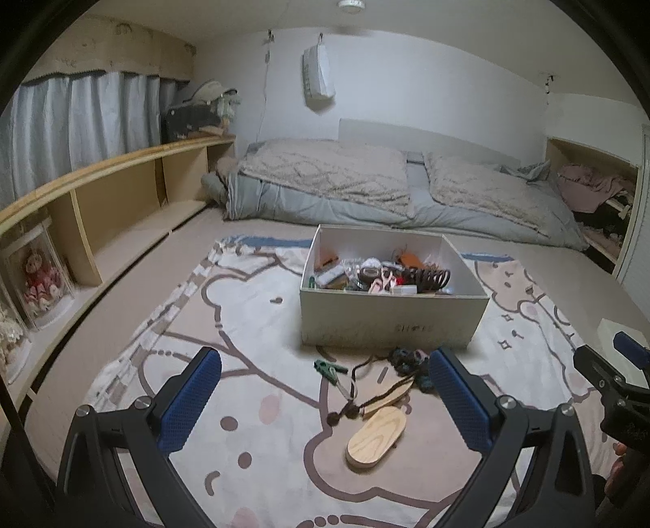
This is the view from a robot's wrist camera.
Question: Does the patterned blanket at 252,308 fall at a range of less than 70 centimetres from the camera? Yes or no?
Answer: yes

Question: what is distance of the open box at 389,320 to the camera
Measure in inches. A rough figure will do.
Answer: 14

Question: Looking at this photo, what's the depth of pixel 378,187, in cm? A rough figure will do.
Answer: 89

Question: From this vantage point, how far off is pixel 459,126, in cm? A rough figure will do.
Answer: 103

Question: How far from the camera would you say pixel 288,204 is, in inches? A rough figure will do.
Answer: 34

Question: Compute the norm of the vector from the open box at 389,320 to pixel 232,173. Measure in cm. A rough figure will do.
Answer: 79

